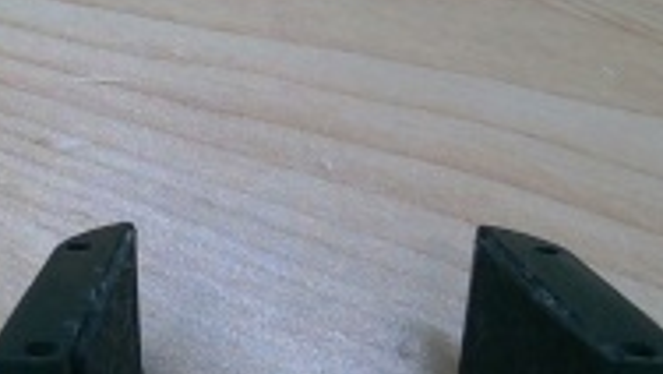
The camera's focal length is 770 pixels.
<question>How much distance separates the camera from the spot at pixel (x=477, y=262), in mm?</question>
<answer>93 millimeters</answer>
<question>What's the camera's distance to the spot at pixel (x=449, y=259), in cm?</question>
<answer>11.9 centimeters</answer>
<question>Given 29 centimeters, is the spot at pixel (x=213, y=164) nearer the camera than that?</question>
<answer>Yes</answer>
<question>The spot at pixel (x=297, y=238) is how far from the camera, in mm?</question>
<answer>119 millimeters</answer>
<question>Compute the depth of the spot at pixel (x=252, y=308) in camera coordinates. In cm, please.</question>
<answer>11.1 centimeters</answer>
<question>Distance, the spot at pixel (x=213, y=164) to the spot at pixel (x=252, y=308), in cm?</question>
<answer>2.7 centimeters</answer>
